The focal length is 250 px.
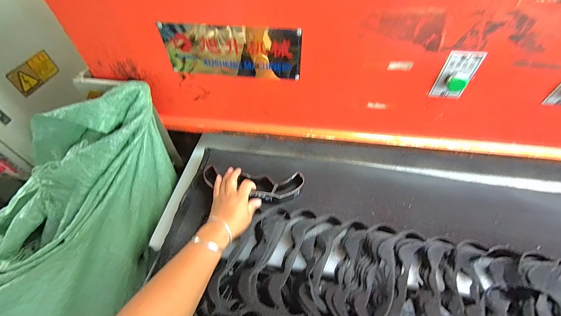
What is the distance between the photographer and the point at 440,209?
55.1 centimetres

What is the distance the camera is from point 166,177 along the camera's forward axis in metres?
0.635

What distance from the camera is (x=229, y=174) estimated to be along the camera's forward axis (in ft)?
1.795

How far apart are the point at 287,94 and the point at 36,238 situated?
0.629 meters

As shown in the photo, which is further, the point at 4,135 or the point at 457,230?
the point at 4,135

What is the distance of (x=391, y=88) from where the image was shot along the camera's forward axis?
509 mm

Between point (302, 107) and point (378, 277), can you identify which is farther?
point (302, 107)

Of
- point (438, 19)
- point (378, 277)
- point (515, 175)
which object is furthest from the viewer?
point (515, 175)

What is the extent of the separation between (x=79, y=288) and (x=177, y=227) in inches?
9.03

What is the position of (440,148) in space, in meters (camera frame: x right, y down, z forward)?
(0.379, -0.021, 0.583)

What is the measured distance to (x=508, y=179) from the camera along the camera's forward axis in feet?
2.049

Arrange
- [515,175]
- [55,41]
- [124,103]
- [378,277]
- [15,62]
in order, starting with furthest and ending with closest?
1. [55,41]
2. [15,62]
3. [515,175]
4. [124,103]
5. [378,277]

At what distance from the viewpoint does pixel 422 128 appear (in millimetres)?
578

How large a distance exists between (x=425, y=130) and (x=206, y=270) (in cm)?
55.7

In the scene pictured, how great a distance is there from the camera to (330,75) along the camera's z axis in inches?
20.02

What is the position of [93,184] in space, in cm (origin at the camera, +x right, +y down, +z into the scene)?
(-38.1, 5.3, 50.3)

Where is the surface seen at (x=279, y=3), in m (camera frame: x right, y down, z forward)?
(-0.001, -0.265, 0.421)

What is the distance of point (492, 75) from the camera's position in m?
0.462

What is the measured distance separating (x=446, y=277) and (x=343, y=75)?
44.1 cm

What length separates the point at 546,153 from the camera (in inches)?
21.82

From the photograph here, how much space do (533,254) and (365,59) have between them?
0.496 meters

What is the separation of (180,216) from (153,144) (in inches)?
7.35

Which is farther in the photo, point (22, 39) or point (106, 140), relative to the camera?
point (22, 39)
